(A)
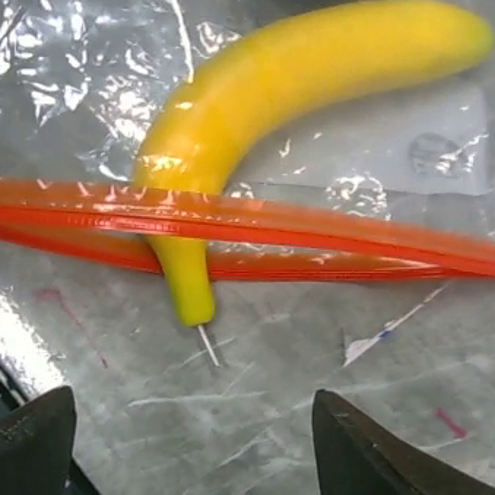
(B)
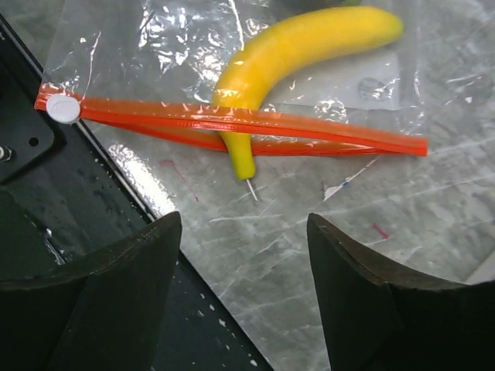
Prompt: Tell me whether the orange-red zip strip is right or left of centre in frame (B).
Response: Right

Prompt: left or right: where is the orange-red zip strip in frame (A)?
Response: Right

